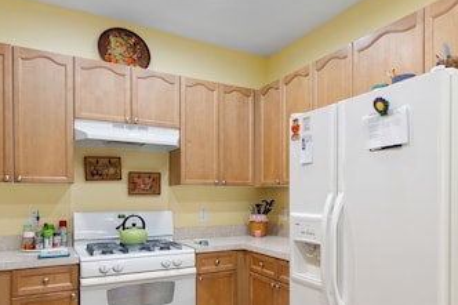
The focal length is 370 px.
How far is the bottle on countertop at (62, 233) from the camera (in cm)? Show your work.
Opposite edges: (62, 219), (64, 247)
Physical size: about 20.7 cm
Size in pixels = sqrt((64 - 62)^2 + (247 - 219)^2) = 28 px
Depth = focal length * physical size / size in pixels = 370 * 20.7 / 28 = 273.5 cm
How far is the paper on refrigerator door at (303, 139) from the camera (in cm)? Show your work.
Opposite edges: (301, 113), (301, 165)
Physical size: about 28.2 cm
Size in pixels = 165 - 113 = 52 px
Depth = focal length * physical size / size in pixels = 370 * 28.2 / 52 = 200.7 cm
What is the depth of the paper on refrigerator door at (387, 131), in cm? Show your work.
Opposite edges: (406, 105), (368, 149)
Physical size: about 24.0 cm
Size in pixels = sqrt((406 - 368)^2 + (149 - 105)^2) = 58 px
Depth = focal length * physical size / size in pixels = 370 * 24.0 / 58 = 153.1 cm
